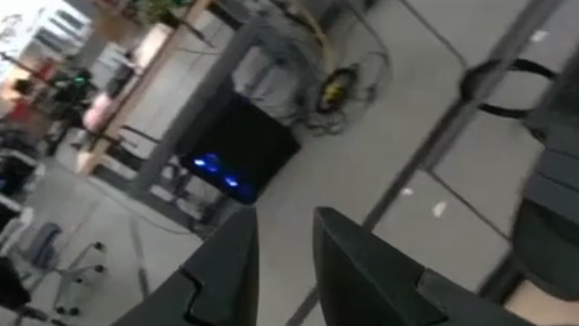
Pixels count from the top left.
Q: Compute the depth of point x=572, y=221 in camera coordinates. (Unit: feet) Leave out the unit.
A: 1.3
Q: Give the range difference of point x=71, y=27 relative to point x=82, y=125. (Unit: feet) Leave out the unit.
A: 1.6
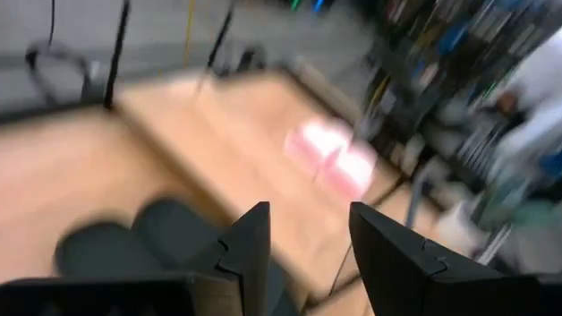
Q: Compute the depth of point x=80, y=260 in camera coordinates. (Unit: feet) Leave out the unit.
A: 0.8
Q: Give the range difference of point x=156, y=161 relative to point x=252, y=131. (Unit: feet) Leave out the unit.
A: -0.3
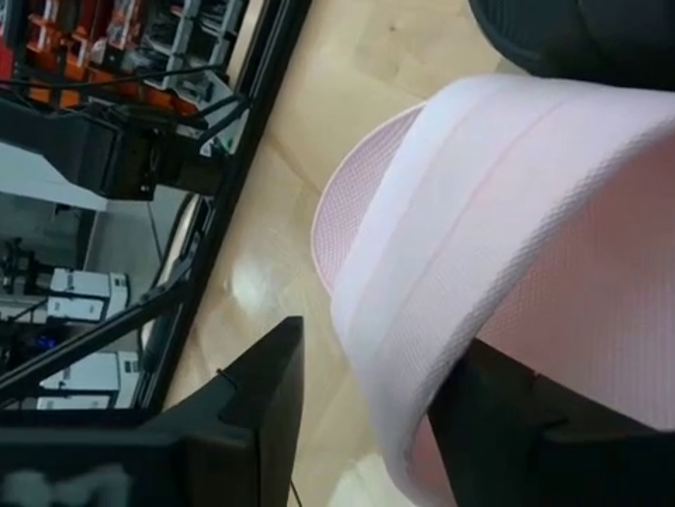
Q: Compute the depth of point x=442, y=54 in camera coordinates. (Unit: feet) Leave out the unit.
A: 0.9
